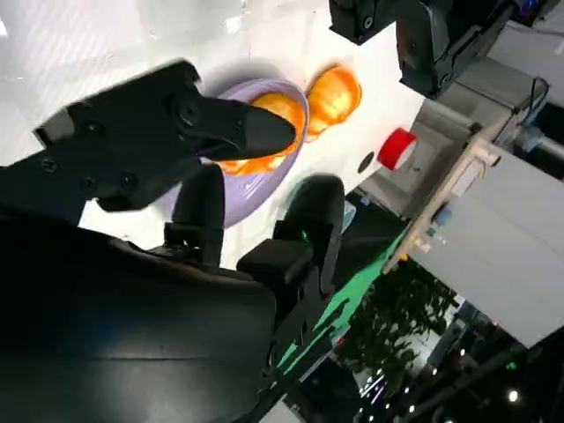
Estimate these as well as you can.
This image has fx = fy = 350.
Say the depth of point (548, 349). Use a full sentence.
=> The photo places point (548, 349) at a depth of 326 centimetres.
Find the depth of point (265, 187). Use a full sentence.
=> The depth of point (265, 187) is 46 centimetres.
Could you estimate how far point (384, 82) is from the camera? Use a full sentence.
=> Point (384, 82) lies at roughly 58 centimetres from the camera.
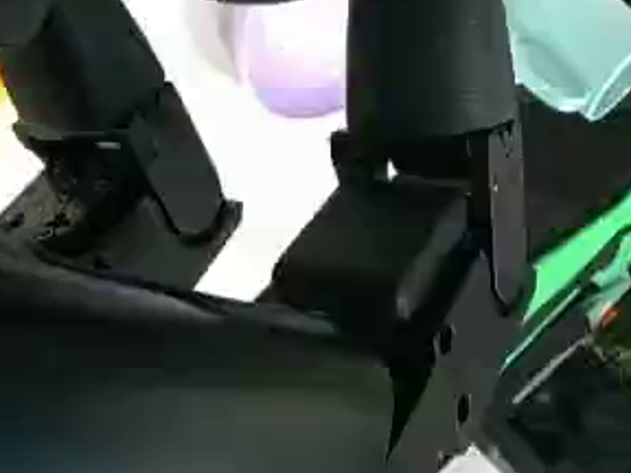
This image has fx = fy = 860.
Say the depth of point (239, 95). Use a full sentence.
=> The photo places point (239, 95) at a depth of 42 centimetres.
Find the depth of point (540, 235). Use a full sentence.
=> The depth of point (540, 235) is 101 centimetres.
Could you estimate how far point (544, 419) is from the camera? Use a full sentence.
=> Point (544, 419) lies at roughly 368 centimetres from the camera.
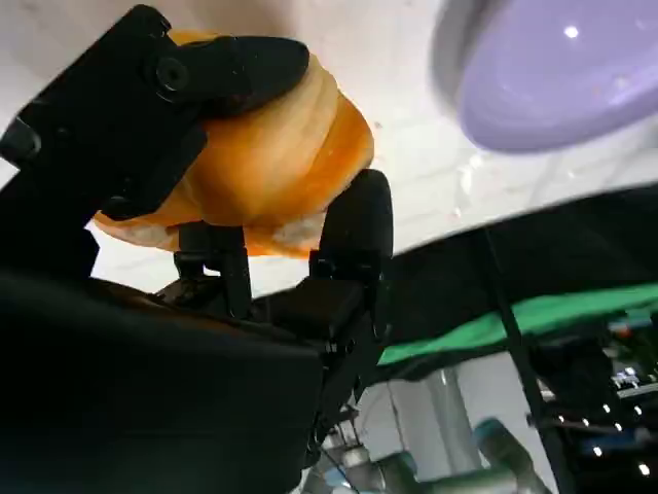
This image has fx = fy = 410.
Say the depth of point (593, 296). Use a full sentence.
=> The photo places point (593, 296) at a depth of 77 centimetres.
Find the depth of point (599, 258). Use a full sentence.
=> The depth of point (599, 258) is 73 centimetres.
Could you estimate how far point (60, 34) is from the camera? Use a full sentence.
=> Point (60, 34) lies at roughly 17 centimetres from the camera.
